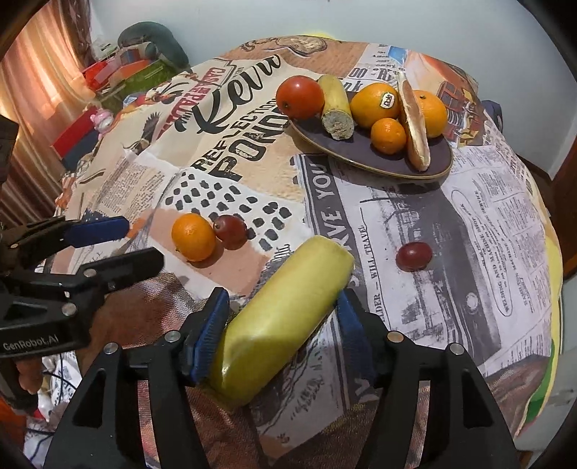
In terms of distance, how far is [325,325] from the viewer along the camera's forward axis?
120mm

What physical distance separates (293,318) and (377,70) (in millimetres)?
482

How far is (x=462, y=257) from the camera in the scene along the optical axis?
137 millimetres

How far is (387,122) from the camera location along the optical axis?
0.579ft

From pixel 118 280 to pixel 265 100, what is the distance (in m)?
0.32

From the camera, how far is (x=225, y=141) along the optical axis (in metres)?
0.23

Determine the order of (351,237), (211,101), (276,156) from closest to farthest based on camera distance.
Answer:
1. (351,237)
2. (276,156)
3. (211,101)

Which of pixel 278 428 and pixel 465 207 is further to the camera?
pixel 465 207

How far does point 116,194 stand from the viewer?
208 millimetres

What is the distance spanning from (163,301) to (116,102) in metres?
1.58

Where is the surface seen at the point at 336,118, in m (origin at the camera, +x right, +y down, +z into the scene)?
(0.054, -0.119, 0.192)

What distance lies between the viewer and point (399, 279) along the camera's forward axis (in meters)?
0.14

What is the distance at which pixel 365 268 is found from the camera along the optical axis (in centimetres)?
14.1

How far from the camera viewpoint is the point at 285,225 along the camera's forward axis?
0.538 feet

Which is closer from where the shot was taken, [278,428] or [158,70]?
[278,428]

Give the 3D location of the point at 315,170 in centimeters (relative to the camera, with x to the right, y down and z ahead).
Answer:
(3.0, -6.2, 19.6)

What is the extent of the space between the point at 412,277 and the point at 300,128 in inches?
6.56
